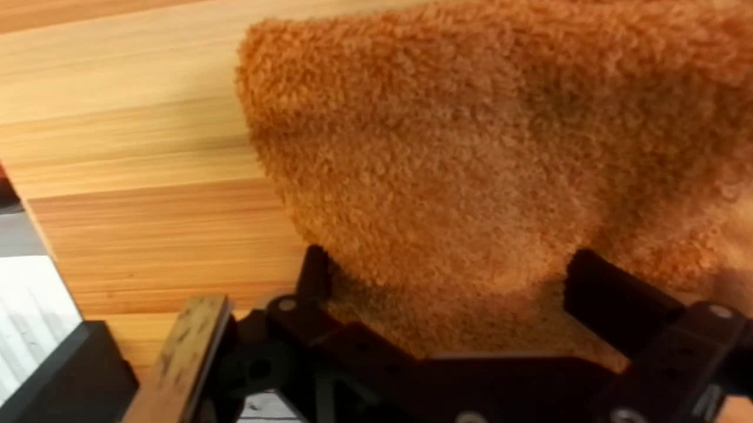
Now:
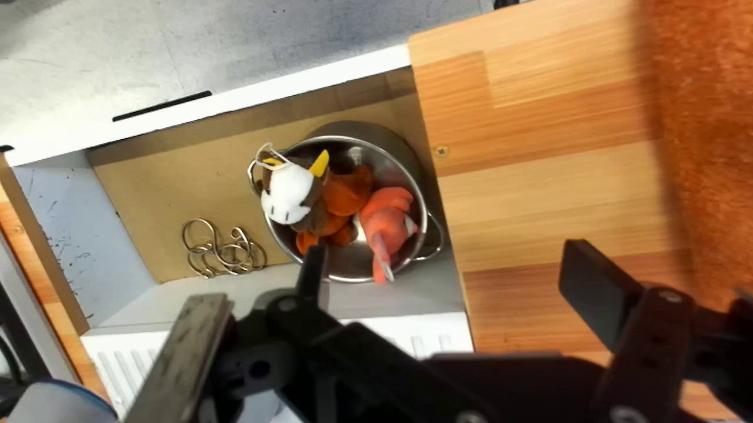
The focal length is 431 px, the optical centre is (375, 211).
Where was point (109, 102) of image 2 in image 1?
out of view
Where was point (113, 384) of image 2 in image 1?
out of view
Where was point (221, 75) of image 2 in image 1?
out of view
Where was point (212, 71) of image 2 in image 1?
out of view
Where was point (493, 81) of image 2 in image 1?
out of view
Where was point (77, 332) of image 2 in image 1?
out of view
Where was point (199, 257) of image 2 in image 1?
out of view
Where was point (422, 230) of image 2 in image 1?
hidden
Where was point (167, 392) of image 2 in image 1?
on the gripper
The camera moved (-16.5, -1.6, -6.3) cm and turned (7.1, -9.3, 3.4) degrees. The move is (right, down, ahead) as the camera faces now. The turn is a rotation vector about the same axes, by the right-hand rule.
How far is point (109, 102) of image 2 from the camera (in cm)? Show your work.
Match in image 1: out of view, so can't triangulate
Depth ≈ 95.4 cm
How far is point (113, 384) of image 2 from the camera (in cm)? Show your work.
Match in image 1: out of view, so can't triangulate
Depth ≈ 37.8 cm
